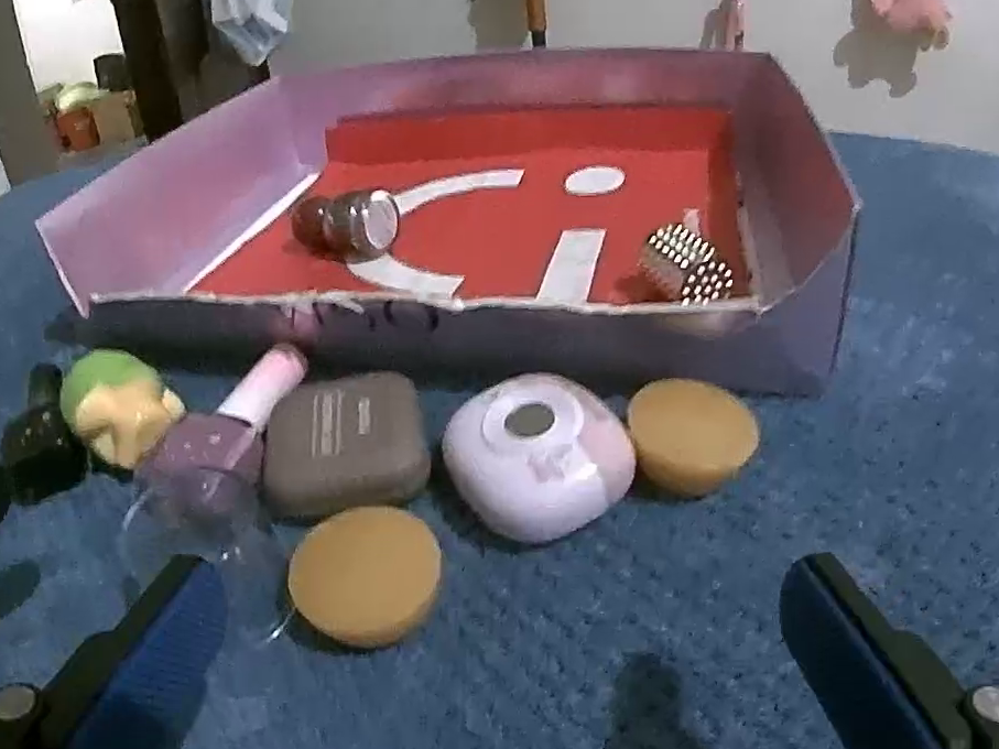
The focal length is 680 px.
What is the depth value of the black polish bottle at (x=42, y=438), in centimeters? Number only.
20
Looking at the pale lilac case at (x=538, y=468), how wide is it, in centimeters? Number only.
5
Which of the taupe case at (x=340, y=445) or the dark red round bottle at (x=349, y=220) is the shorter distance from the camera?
taupe case
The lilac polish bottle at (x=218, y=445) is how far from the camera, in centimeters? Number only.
19
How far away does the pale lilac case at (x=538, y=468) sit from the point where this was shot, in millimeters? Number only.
164
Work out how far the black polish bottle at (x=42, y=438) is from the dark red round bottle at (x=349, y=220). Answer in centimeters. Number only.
17
